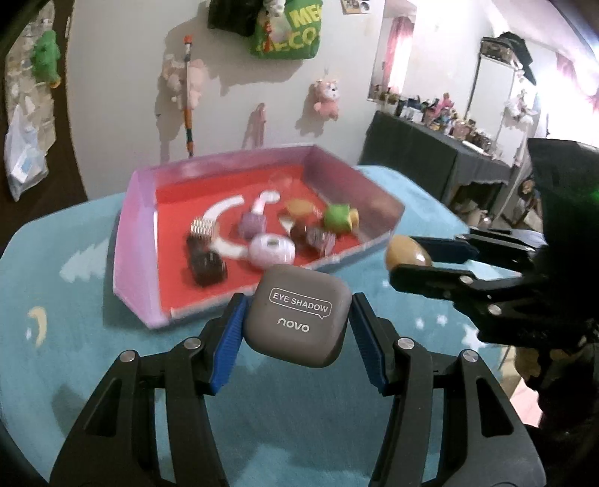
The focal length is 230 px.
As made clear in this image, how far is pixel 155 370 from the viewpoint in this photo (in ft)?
0.204

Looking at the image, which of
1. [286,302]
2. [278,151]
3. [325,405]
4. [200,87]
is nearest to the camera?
[286,302]

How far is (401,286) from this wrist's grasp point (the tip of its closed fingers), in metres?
0.065

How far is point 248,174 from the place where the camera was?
14.25 inches

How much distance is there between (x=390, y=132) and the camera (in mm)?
1252

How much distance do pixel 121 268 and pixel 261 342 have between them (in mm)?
143

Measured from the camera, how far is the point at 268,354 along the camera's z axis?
0.324 feet

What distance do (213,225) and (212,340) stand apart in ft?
0.703

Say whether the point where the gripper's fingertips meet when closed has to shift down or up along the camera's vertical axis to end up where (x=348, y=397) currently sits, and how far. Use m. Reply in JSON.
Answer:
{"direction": "down", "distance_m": 0.097}

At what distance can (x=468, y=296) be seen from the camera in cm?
9.6

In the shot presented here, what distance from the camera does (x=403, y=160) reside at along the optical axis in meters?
1.210

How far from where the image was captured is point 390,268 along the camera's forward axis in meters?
0.141

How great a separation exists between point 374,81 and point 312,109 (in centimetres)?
48.4

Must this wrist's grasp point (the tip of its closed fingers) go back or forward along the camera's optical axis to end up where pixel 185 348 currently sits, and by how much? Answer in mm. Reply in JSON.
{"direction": "back", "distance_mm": 59}

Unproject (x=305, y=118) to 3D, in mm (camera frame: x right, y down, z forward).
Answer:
(48, -694, 1206)

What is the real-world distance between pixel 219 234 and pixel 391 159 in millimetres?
1314

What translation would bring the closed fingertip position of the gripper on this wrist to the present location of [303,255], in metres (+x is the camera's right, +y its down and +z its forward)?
(0.008, -0.015, 0.146)

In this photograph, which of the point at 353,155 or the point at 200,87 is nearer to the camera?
the point at 200,87

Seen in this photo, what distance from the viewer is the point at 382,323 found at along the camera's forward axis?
9.3 centimetres

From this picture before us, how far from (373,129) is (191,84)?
45.12 inches

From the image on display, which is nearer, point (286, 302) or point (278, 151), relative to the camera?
point (286, 302)

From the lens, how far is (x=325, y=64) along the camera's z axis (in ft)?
3.313

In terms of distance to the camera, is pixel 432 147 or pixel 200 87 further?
pixel 432 147

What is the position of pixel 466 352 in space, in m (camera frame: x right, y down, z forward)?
(0.064, 0.043, 0.063)

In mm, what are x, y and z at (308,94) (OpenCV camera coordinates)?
(61, -803, 1111)

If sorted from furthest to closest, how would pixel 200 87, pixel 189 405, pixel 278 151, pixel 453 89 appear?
pixel 453 89
pixel 200 87
pixel 278 151
pixel 189 405

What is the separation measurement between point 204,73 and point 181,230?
979 mm
